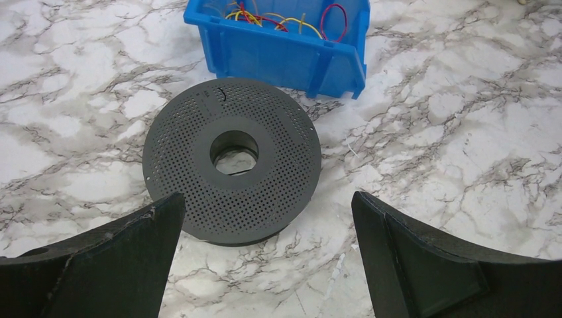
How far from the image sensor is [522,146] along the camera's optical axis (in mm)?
454

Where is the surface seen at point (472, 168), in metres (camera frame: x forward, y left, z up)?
(0.429, -0.285, -0.009)

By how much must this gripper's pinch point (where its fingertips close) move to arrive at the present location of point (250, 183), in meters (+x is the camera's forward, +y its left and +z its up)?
(0.165, 0.028, -0.004)

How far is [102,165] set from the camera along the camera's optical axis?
1.213 ft

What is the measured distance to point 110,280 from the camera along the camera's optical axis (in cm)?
8.3

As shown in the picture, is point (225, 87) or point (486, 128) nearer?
point (225, 87)

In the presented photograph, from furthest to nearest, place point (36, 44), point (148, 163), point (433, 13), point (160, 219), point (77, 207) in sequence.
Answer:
point (433, 13) > point (36, 44) > point (77, 207) > point (148, 163) > point (160, 219)

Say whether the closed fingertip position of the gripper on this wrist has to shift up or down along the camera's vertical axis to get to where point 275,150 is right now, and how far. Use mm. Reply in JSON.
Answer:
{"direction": "up", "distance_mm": 33}

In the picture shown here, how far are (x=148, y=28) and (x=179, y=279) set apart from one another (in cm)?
38.0

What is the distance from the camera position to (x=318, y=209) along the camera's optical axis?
38.2cm

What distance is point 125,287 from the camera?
91mm

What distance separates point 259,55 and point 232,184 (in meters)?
0.18

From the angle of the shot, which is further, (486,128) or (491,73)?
(491,73)

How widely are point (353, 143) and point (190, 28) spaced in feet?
1.04

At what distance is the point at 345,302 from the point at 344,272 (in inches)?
1.34

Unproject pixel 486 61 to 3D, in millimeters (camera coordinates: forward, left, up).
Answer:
(507, -362, 180)

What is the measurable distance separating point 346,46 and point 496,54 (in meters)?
0.36

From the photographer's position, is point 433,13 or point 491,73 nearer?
point 491,73

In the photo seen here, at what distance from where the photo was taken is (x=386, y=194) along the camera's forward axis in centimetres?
40.0

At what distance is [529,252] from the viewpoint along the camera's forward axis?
0.40 meters

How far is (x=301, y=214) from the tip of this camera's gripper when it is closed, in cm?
23.5

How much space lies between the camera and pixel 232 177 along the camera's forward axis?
0.31 metres

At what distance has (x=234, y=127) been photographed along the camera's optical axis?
0.34 m

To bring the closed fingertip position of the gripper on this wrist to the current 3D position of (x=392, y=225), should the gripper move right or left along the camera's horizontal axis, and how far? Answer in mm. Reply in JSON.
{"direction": "right", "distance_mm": 45}

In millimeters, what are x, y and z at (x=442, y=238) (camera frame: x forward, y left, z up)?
(86, -48, -23)

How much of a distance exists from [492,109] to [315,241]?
14.74 inches

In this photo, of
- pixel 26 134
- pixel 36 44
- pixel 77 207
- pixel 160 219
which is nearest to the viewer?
pixel 160 219
